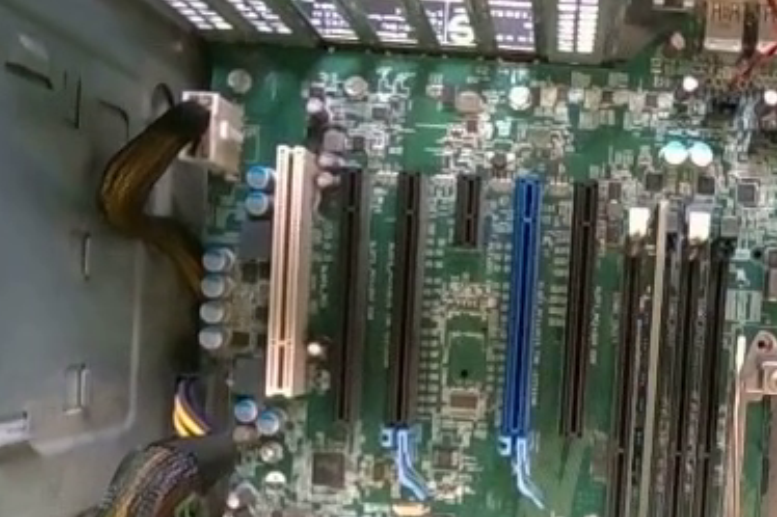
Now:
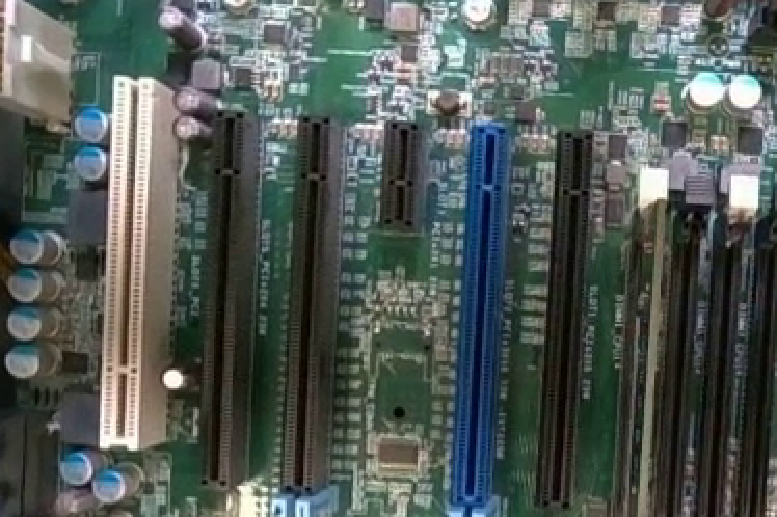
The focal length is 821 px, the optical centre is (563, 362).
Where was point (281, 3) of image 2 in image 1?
[384, 91]
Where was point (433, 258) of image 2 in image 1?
[488, 267]
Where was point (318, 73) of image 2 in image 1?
[409, 140]
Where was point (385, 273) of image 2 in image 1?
[455, 277]
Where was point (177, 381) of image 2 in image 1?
[316, 350]
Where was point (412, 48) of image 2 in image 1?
[474, 123]
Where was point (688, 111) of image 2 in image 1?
[663, 166]
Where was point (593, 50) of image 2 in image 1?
[598, 124]
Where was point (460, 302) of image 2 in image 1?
[508, 297]
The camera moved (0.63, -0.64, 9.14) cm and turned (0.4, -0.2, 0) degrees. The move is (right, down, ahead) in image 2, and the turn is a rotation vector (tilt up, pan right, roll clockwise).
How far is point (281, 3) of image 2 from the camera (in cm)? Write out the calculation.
Same point in image 1: (384, 91)
Lens distortion: small
Without the rotation = (384, 91) rotated by (-0.4, 0.2, 0) degrees = (387, 98)
Disparity in x = 387 - 281 = 106 px
Pixels from centre = 387 - 563 = -176 px
Depth = (focal length * move right - pixels from centre * move ahead) / disparity = (821 * 0.63 - (-176) * 9.14) / 106 = (517.23 - (-1608.64)) / 106 = 2125.87 / 106 = 20.1 cm
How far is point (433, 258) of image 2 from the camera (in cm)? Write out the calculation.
Same point in image 1: (488, 267)
Lens distortion: small
Without the rotation = (488, 267) rotated by (-0.4, 0.2, 0) degrees = (491, 273)
Disparity in x = 491 - 433 = 58 px
Pixels from centre = 491 - 563 = -72 px
Depth = (focal length * move right - pixels from centre * move ahead) / disparity = (821 * 0.63 - (-72) * 9.14) / 58 = (517.23 - (-658.08)) / 58 = 1175.31 / 58 = 20.3 cm
